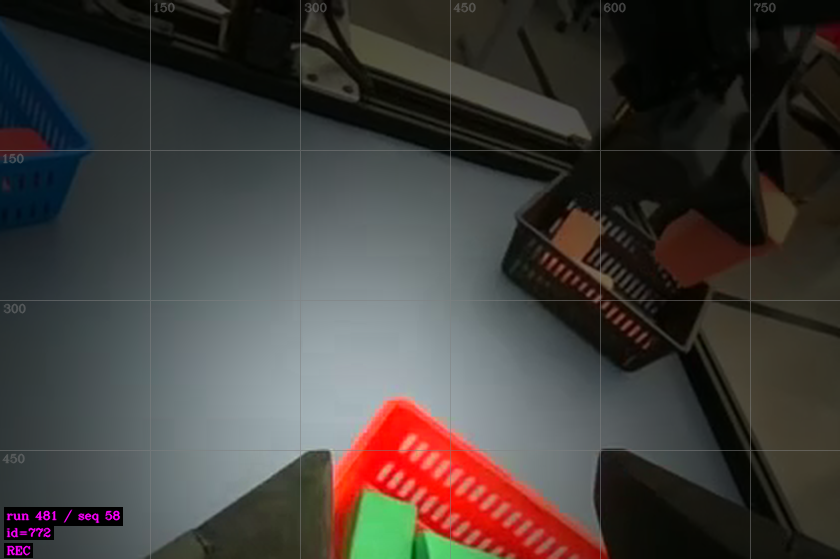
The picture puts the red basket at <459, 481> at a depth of 31 centimetres.
